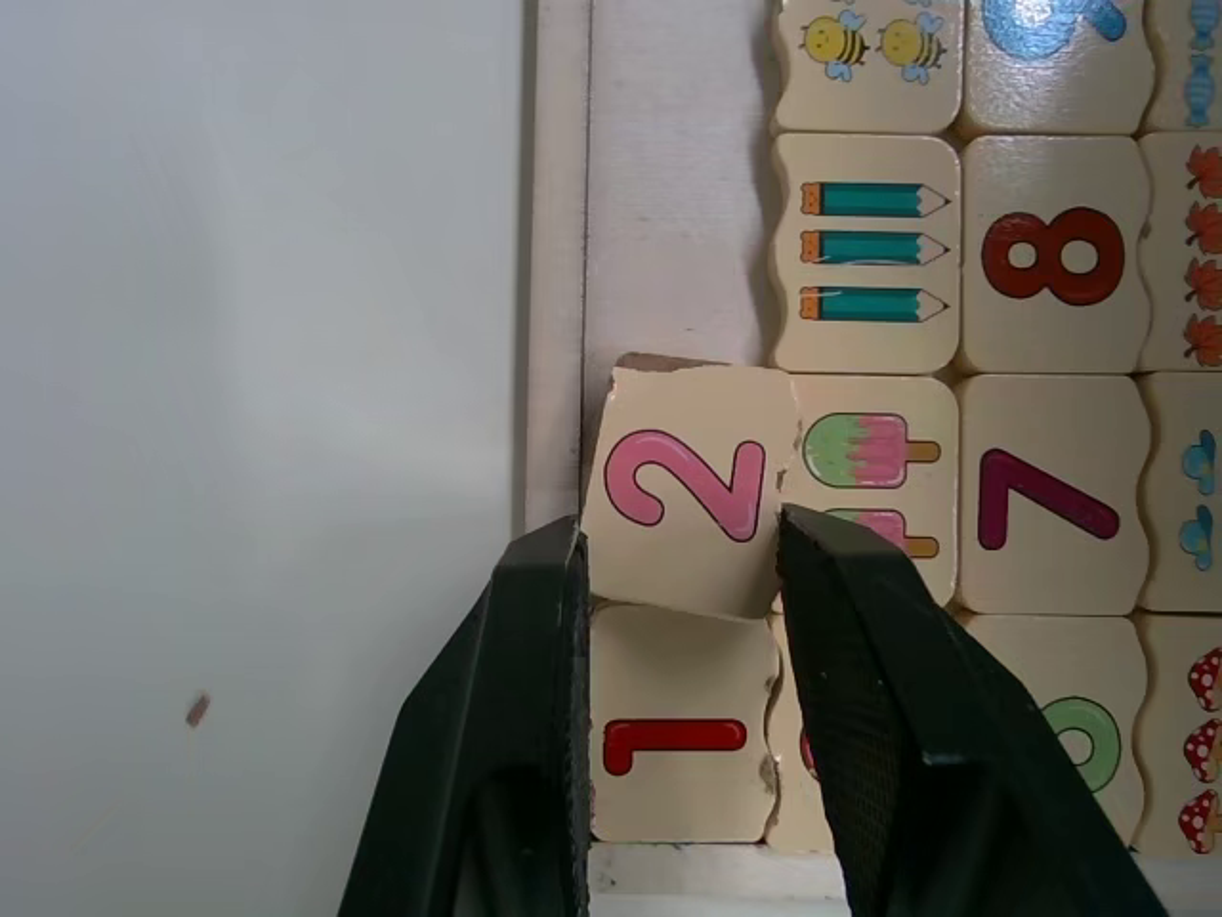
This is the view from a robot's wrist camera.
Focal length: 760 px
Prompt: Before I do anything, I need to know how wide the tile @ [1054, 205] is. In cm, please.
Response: 2.6 cm

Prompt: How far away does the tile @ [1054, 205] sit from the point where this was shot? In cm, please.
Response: 11.2 cm

